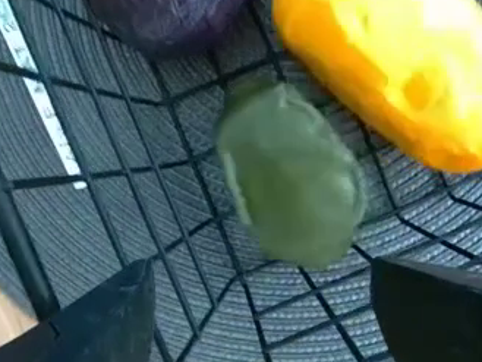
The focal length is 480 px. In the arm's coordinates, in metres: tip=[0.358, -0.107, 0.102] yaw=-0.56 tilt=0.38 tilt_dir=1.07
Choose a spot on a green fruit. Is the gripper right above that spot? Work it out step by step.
Green fruit: pixel (293, 182)
Where the gripper would land: (254, 248)
Gap right in the image: about 0.014 m
Gap up in the image: about 0.025 m
Image right, in the arm's axes = (cos(yaw), sin(yaw)) = (cos(-0.56), sin(-0.56)) = (0.847, -0.531)
Image up, in the arm's axes = (-sin(yaw), cos(yaw)) = (0.531, 0.847)
Move = gap right * image right + gap up * image up = 0.014 * (0.847, -0.531) + 0.025 * (0.531, 0.847) = (0.025, 0.014) m
New position = tip + move = (0.358, -0.107) + (0.025, 0.014) = (0.383, -0.093) m
Distance to move = sqrt(0.025^2 + 0.014^2) = 0.029 m
Lined up (within 0.02 m)? 0.029 >= 0.02, so no
